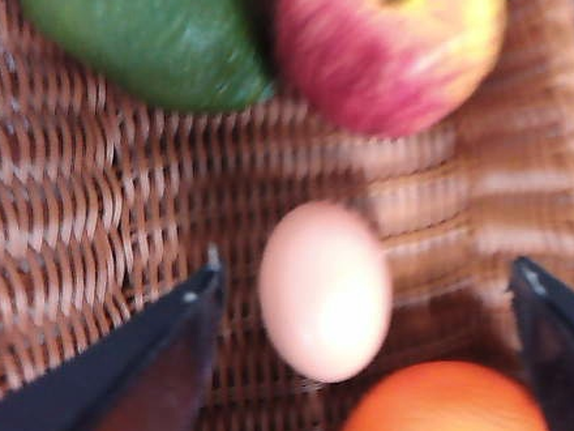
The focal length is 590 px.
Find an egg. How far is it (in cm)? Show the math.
Location: (324, 273)
Edge pixels: (325, 203), (325, 382)
Size in the image = 382 - 203 = 179 px
Real size ≈ 5.8 cm
Depth = focal length · real size / size in the image = 590 · 5.8 / 179 = 19.1 cm
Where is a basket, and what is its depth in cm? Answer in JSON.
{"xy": [86, 197], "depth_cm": 20.5}
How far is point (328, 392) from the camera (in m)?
0.224
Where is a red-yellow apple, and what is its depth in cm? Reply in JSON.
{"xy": [390, 8], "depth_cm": 16.7}
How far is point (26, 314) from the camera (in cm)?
17.6
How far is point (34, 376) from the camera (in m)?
0.175
